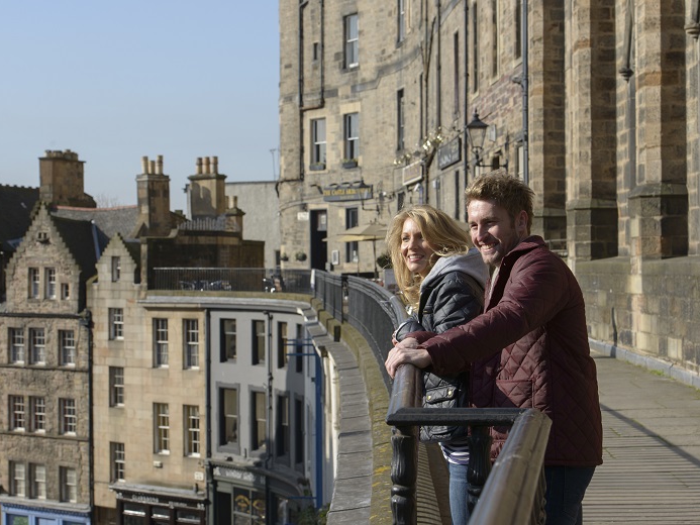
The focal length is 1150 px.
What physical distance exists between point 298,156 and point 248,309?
7562 mm

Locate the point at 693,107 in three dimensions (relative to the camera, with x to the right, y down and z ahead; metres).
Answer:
(3.86, -1.74, 13.00)

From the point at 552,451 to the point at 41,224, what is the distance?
1684 inches

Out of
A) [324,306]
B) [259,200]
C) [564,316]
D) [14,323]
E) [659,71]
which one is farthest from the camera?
[259,200]

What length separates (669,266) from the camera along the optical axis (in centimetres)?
1317

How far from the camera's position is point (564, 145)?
19672 mm

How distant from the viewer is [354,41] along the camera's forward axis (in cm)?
4147

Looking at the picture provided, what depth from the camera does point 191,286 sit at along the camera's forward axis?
41.2m

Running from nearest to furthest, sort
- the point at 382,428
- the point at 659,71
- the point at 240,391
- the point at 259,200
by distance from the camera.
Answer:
the point at 382,428, the point at 659,71, the point at 240,391, the point at 259,200

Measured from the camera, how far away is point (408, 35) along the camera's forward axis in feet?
122

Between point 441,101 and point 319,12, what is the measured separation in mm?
12253

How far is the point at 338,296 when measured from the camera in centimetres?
1942

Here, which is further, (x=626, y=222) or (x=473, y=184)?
(x=626, y=222)

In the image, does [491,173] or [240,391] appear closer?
[491,173]

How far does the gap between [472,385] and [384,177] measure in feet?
116

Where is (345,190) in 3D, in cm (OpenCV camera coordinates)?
(-14, -249, 3988)

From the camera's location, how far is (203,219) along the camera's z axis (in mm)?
48731

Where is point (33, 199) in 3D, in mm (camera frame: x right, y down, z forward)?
(-14426, -2881, 52569)

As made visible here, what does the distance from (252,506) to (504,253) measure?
33071 mm

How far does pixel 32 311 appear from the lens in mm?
44556

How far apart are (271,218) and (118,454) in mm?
28693

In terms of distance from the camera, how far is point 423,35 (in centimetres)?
3358
